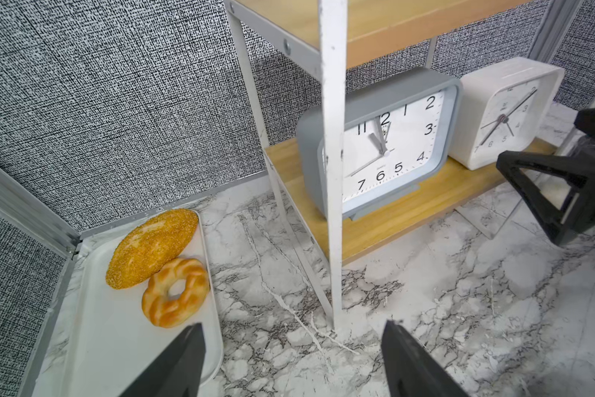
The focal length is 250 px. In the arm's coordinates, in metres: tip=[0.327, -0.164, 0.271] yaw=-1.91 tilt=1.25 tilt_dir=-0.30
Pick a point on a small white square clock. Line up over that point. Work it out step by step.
Small white square clock: at (509, 90)
Going straight down, the gripper lands: below the image
Error right in the image ≈ 0.197 m
Error up in the image ≈ 0.188 m
Image right, in the arm's axes = (cos(yaw), sin(yaw)) = (cos(-1.91), sin(-1.91)) = (-0.333, -0.943)
Image up, in the arm's axes = (-sin(yaw), cos(yaw)) = (0.943, -0.333)
Move = error right × image right + error up × image up = 0.197 × (-0.333, -0.943) + 0.188 × (0.943, -0.333) = (0.112, -0.248) m
Target = tip + move = (0.327, -0.164) + (0.112, -0.248) = (0.439, -0.412) m
Length of the move = √(0.112² + (-0.248)²) = 0.272 m
Already lined up (within 0.02 m)? 0.272 ≥ 0.02, so no
